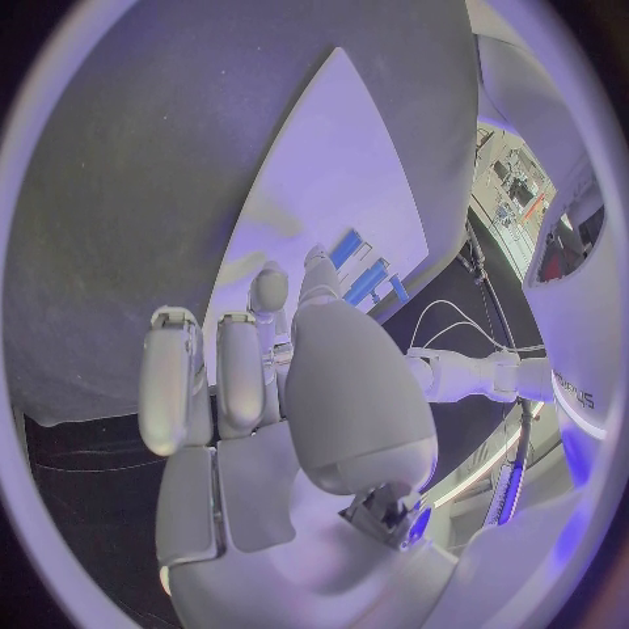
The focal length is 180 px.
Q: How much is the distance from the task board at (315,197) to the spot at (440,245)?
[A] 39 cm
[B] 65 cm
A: A
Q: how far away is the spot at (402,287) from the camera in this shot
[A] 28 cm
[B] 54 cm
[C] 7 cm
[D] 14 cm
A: A
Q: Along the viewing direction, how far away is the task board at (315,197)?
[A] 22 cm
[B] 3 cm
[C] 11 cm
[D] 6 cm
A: C
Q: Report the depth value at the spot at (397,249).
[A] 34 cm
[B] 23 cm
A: B
